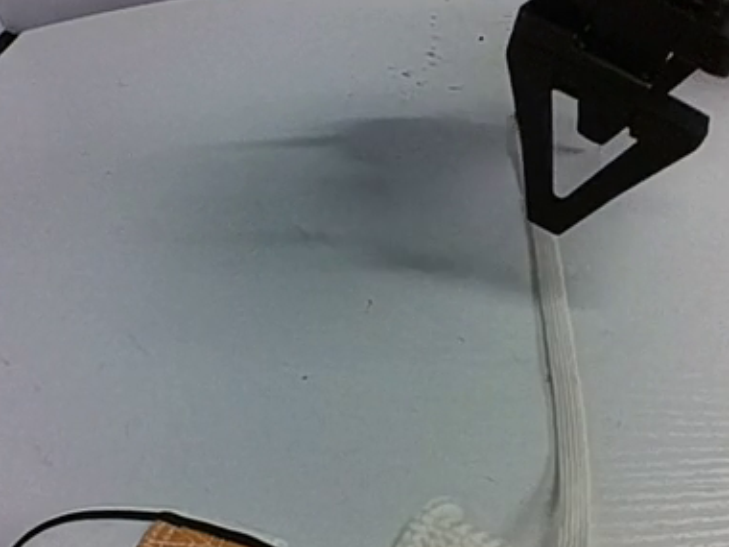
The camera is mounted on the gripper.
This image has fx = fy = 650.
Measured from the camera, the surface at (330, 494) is 21 cm away.
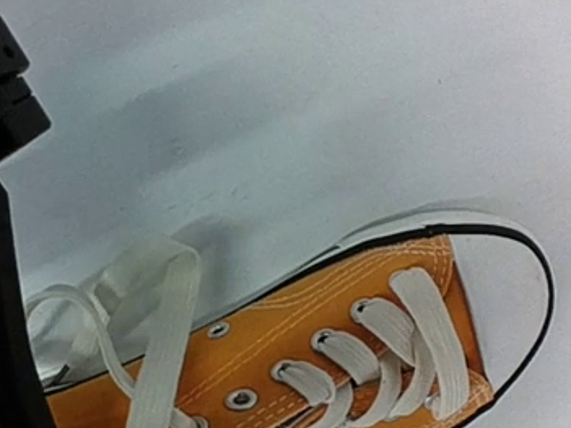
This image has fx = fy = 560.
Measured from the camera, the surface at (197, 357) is 17 cm away.
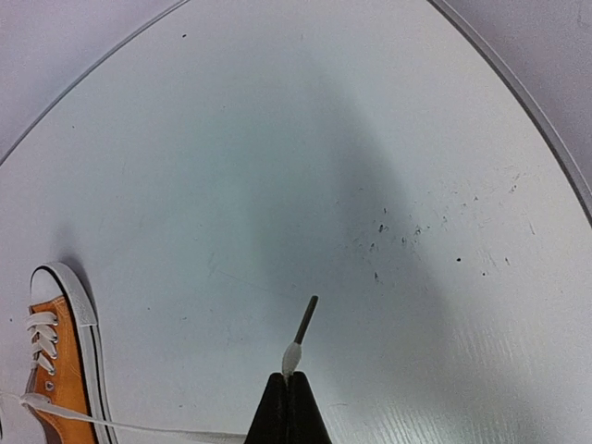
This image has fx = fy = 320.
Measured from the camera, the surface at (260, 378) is 22 cm away.
